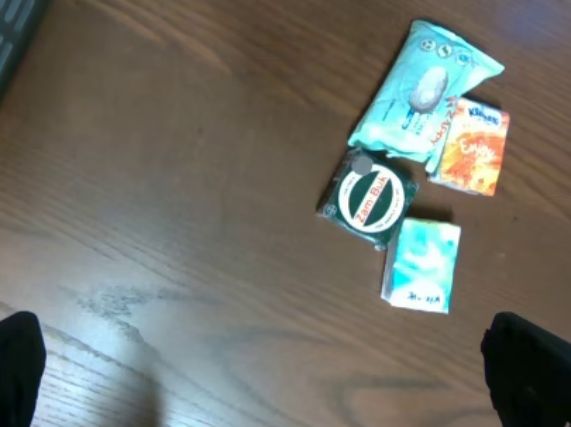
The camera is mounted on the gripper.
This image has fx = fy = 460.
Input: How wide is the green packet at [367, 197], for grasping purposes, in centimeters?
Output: I'd estimate 6.8 cm.
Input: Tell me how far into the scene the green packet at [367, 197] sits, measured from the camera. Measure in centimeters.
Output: Around 37.7 cm.
